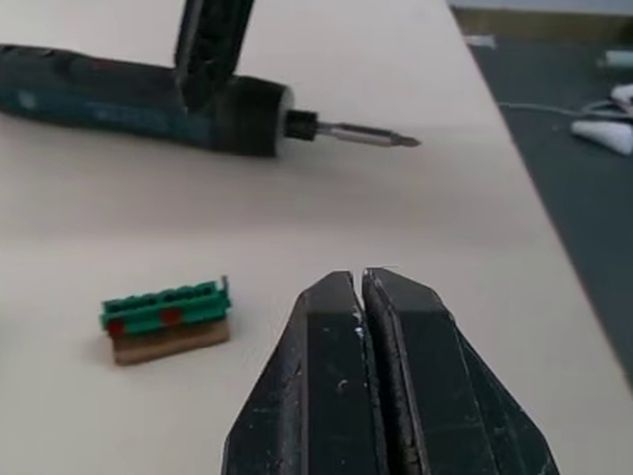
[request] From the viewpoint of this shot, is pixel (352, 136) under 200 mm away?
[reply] no
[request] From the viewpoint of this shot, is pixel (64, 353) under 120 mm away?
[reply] no
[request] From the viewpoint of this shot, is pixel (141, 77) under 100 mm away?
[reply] no
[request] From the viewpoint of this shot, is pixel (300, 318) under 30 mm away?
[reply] no
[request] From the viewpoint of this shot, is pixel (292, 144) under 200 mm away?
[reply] no
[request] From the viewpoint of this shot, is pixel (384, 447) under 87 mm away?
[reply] yes
